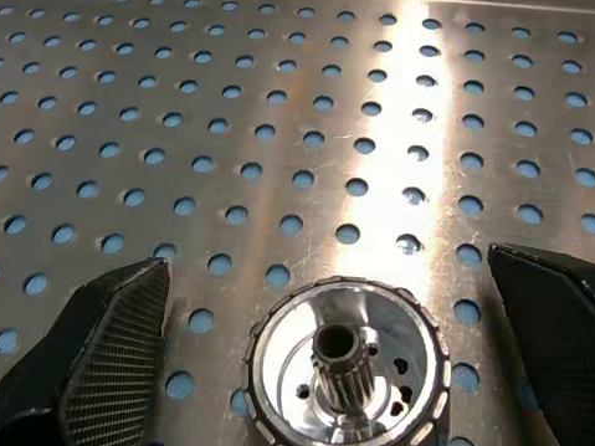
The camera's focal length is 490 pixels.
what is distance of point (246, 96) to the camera 0.172 meters
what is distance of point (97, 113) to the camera 0.172 meters
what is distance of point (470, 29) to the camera 0.185 meters
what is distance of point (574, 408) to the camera 0.078 meters
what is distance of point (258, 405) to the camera 0.093 meters
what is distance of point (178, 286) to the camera 0.134 meters
